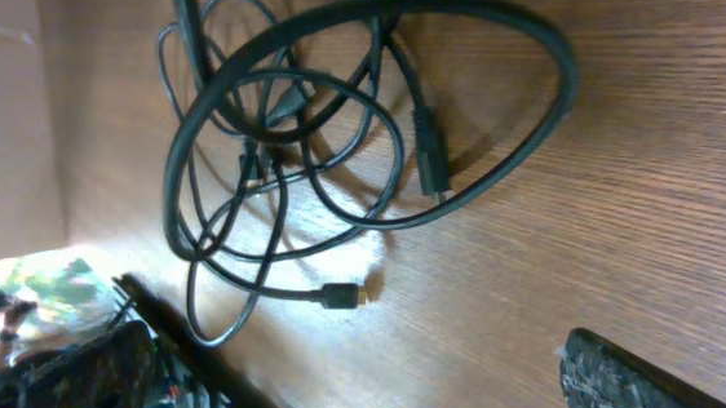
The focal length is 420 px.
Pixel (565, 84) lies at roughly 163 mm from the camera.
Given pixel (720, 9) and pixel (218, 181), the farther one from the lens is pixel (218, 181).
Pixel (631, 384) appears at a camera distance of 72 mm.
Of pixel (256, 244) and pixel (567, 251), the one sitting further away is pixel (256, 244).
